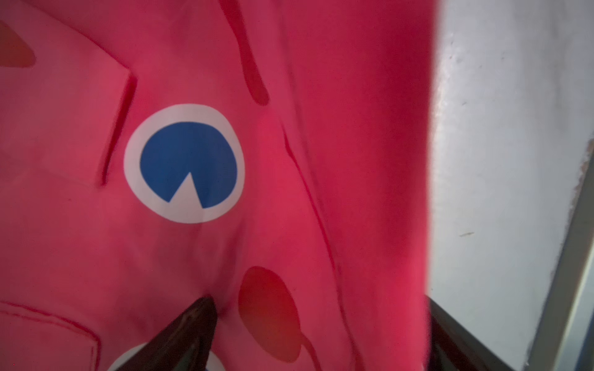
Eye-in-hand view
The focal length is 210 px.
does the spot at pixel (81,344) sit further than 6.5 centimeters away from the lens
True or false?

True

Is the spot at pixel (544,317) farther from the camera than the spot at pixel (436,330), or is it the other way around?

The spot at pixel (544,317)

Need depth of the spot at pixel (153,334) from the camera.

9.8 centimeters

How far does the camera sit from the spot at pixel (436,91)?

9.6 centimeters

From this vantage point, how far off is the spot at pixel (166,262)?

9.5 centimeters

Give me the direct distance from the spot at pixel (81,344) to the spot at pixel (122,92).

10.8 centimeters

